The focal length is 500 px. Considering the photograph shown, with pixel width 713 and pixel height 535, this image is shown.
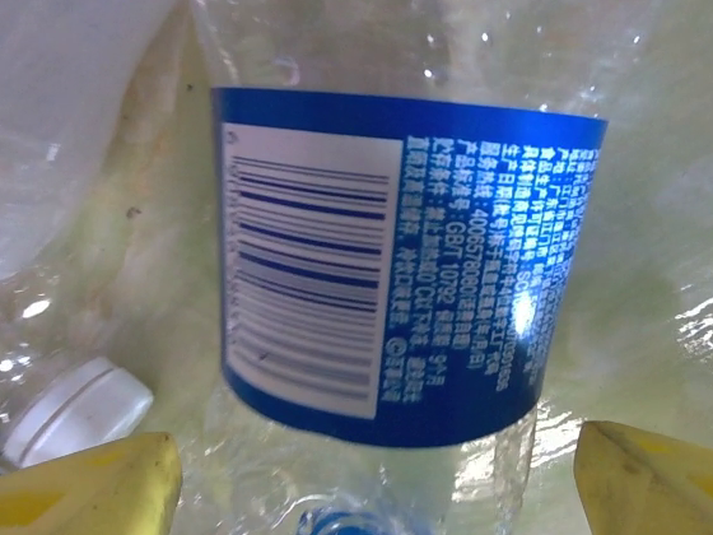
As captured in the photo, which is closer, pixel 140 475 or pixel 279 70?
pixel 140 475

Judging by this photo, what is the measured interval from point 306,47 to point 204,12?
27 mm

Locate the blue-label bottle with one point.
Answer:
(390, 271)

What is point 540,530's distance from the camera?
11.8cm

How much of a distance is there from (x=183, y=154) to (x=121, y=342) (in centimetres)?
5.9

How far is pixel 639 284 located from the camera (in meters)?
0.100

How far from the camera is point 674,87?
9.0cm

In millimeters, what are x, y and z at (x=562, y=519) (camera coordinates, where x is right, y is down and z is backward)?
(48, 59, -115)

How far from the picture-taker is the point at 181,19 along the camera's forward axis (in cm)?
11.7

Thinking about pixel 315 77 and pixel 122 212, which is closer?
pixel 315 77

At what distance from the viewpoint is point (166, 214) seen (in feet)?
0.428

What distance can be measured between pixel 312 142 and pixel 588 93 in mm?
61

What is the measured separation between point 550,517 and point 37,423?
0.407 feet

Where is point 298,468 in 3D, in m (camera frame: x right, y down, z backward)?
(-0.016, 0.054, -0.136)

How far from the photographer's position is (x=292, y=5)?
108 millimetres

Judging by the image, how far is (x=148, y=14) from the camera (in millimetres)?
119

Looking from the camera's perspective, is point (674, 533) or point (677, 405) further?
point (677, 405)

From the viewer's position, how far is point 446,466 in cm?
12.2
